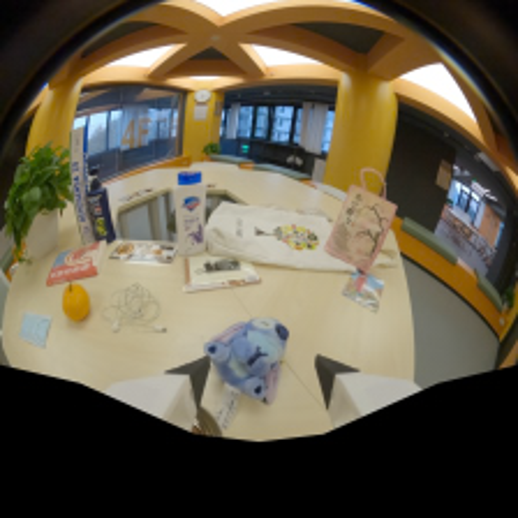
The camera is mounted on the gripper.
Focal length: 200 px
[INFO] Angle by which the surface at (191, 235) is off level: 87 deg
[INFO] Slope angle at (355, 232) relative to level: 69 deg
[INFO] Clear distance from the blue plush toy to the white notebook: 140 millimeters
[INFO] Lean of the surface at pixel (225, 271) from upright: 89 deg
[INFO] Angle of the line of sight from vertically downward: 55 deg
